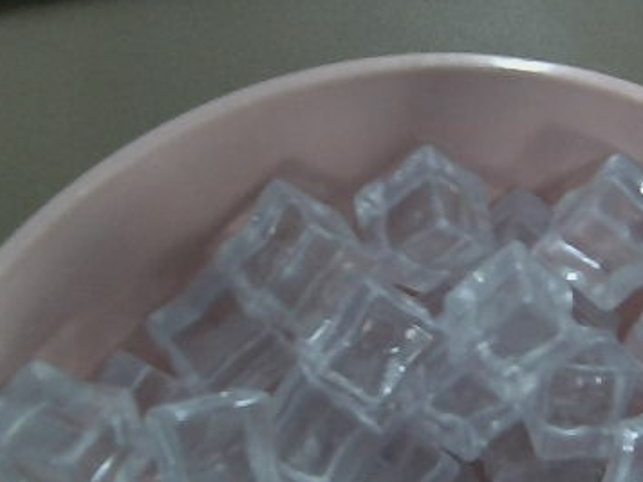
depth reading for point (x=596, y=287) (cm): 17.0
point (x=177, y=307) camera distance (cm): 17.9
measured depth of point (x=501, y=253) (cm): 17.3
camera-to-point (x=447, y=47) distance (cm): 27.2
